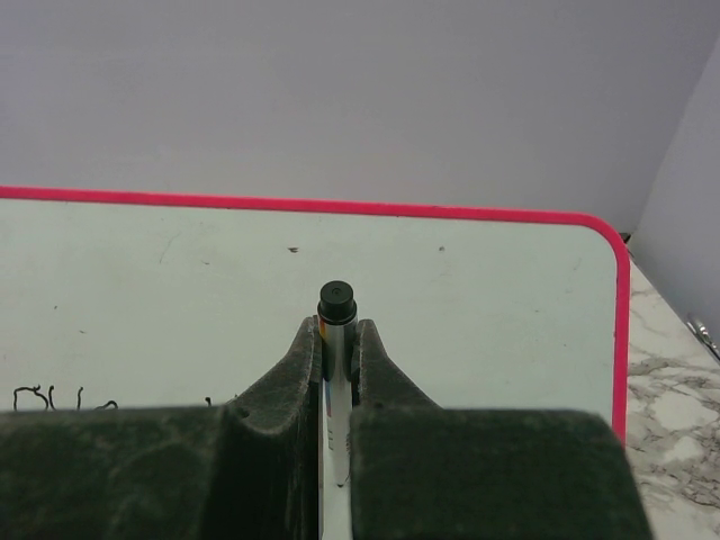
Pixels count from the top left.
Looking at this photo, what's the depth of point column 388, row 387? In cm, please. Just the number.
8.8
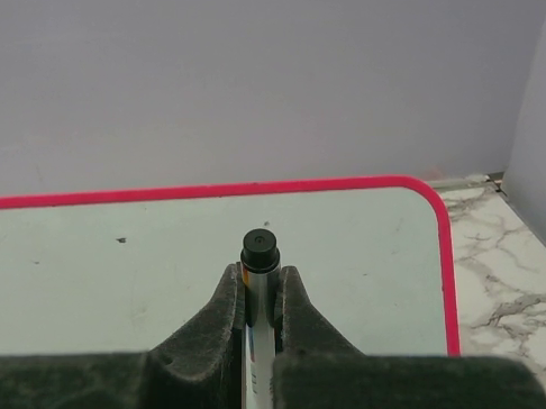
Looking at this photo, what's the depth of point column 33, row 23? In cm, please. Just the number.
50.9
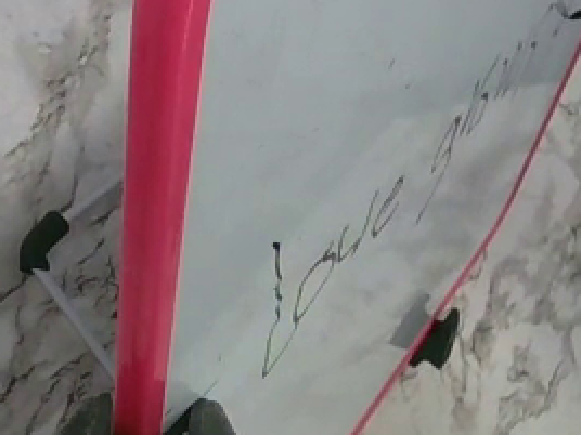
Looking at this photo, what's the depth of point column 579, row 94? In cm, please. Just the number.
63.9
